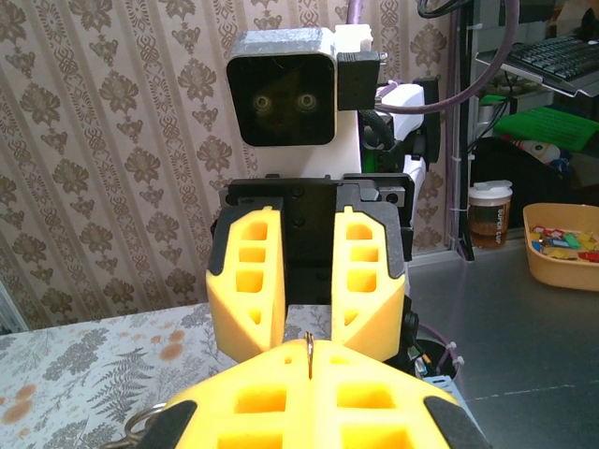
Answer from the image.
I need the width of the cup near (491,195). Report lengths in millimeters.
82 mm.
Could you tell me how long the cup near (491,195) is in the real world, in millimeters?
145 mm.
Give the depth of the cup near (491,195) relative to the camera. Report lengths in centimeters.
75.0 cm.
